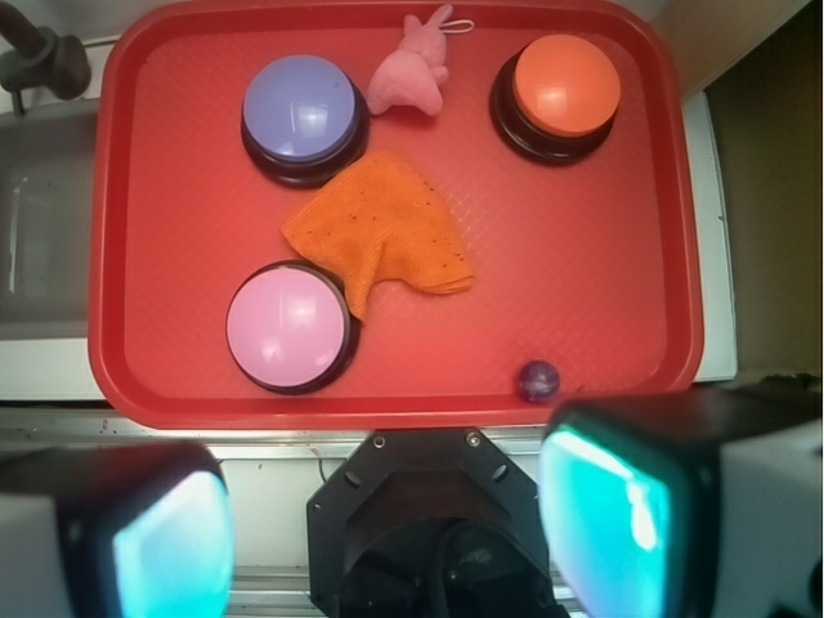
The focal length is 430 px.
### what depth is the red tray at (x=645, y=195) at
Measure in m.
0.292 m

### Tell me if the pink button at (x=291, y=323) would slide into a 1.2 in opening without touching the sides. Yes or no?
No

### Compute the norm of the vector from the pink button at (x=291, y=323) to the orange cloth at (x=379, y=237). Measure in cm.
7.1 cm

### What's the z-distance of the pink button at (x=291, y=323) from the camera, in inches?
9.7 in

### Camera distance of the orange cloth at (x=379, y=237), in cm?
24.7 cm

